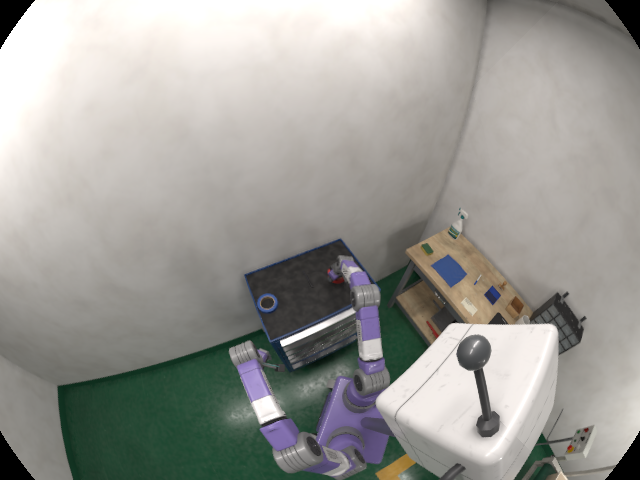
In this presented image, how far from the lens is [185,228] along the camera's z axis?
898mm

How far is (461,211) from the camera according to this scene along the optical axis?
1504 mm

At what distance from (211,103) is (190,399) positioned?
224.8 centimetres

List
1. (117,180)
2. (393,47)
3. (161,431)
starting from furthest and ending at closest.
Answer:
(161,431), (393,47), (117,180)

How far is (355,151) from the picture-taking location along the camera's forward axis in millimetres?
1073

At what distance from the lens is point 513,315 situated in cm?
111.9

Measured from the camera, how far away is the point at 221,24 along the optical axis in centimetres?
43.0

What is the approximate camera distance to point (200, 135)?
67.7 cm

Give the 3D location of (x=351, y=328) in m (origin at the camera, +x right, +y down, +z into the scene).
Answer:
(0.215, 0.605, 1.444)

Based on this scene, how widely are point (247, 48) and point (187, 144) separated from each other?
0.405 m

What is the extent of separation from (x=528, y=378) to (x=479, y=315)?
145.8 centimetres

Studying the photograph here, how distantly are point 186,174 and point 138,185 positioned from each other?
209 millimetres

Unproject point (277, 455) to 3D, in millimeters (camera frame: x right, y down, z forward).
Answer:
(-96, 488, 336)

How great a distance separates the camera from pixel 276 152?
0.884 m

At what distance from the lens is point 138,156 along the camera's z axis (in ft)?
1.931

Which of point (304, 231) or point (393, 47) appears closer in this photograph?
point (393, 47)

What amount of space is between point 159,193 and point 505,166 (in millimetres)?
2005

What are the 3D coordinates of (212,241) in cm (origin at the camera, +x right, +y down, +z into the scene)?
(-53.2, 0.7, 102.6)

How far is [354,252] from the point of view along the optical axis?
1740 mm

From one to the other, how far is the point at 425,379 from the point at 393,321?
2108 mm

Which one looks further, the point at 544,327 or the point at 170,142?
the point at 170,142

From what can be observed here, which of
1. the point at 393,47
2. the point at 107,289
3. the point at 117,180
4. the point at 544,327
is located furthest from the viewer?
the point at 107,289

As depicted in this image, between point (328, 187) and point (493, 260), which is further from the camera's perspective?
point (493, 260)
